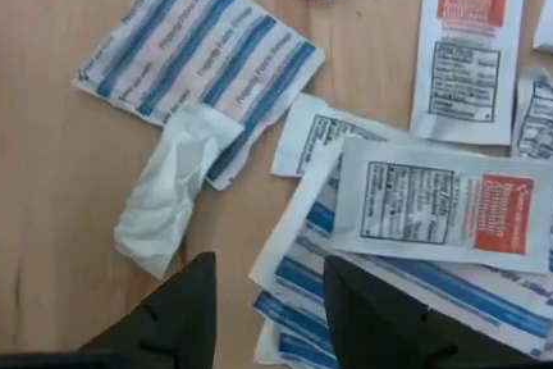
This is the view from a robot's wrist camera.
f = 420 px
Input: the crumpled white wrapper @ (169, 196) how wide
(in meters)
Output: around 0.019 meters
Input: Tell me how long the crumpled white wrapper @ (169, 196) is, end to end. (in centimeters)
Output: around 5.5 centimeters
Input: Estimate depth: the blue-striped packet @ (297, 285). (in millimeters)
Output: around 128 millimeters
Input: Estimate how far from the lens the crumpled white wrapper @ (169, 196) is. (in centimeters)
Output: around 13.4 centimeters
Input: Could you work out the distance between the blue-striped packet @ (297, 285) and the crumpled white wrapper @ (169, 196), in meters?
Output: around 0.049 meters
